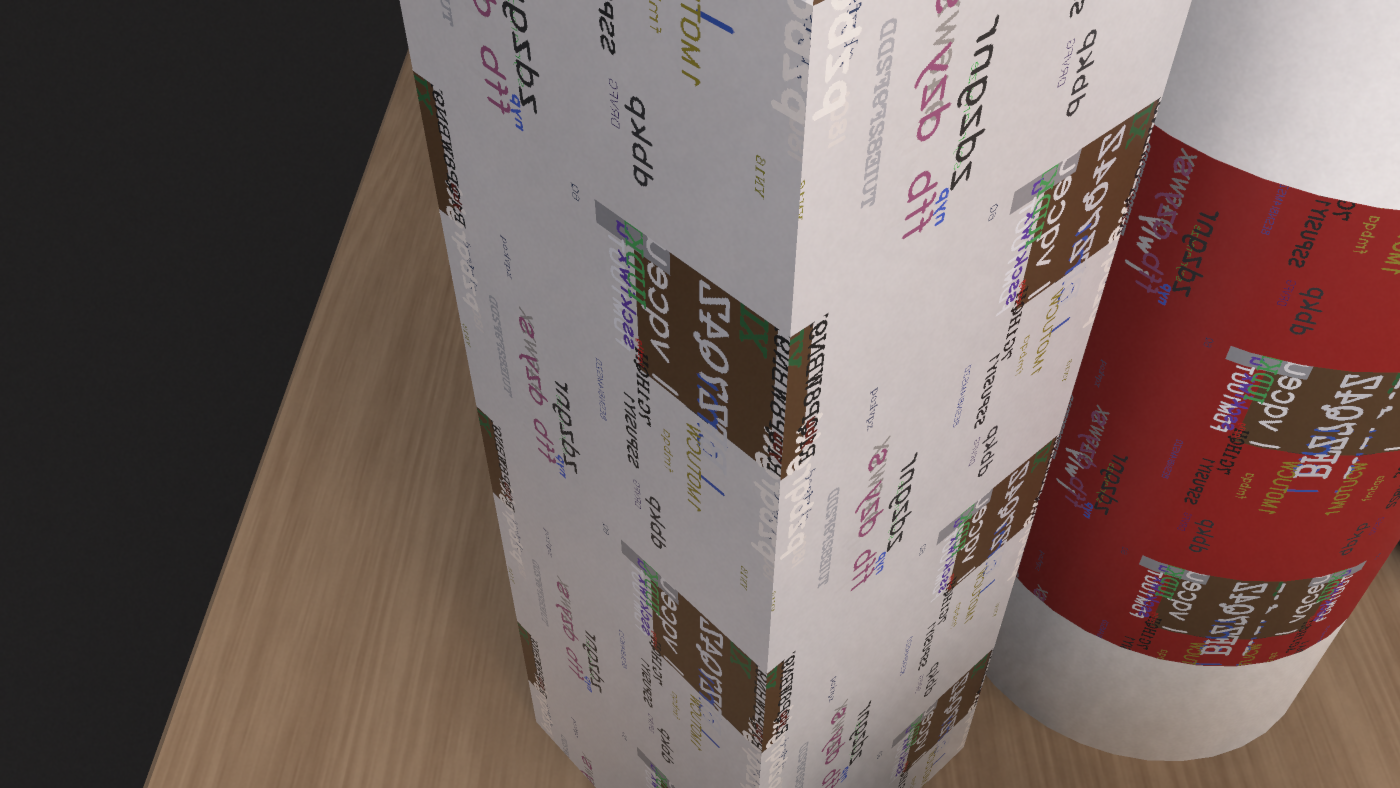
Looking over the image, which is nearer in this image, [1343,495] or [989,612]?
[1343,495]

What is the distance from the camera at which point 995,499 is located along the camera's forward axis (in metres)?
0.202

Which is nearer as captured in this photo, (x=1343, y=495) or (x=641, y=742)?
(x=1343, y=495)

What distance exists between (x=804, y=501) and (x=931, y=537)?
0.046 metres

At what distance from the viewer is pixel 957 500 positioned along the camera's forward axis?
189mm

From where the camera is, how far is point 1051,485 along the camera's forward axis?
243 mm

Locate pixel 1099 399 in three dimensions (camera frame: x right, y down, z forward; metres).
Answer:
(0.072, 0.001, 0.221)

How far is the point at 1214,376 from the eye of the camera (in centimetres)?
20.1

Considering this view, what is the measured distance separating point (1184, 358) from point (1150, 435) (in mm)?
19

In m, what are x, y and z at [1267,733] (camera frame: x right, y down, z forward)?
(0.132, 0.079, 0.285)

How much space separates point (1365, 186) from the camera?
0.170 metres

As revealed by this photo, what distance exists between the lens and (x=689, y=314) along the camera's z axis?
14.1cm

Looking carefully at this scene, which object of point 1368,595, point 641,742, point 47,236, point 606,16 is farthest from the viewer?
point 47,236

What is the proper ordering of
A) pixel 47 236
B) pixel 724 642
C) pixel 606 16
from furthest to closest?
pixel 47 236
pixel 724 642
pixel 606 16

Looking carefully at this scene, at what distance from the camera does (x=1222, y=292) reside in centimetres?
19.1

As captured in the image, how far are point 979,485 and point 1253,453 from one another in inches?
2.07

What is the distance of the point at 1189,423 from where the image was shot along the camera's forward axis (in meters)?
0.210

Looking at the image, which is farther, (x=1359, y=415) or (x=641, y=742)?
(x=641, y=742)

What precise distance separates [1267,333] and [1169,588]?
66 millimetres

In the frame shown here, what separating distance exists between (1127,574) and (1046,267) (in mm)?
100

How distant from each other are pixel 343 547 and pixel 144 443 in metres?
0.969

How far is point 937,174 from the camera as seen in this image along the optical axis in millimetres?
130

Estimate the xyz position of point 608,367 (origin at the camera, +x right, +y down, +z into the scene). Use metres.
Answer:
(-0.012, -0.004, 0.164)
